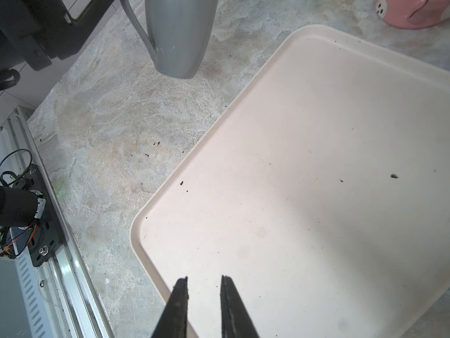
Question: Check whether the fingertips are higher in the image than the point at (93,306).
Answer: yes

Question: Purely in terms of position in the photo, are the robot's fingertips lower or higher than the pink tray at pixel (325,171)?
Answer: lower

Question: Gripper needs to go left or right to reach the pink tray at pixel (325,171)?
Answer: right

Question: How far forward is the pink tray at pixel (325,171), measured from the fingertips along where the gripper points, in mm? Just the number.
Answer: 137

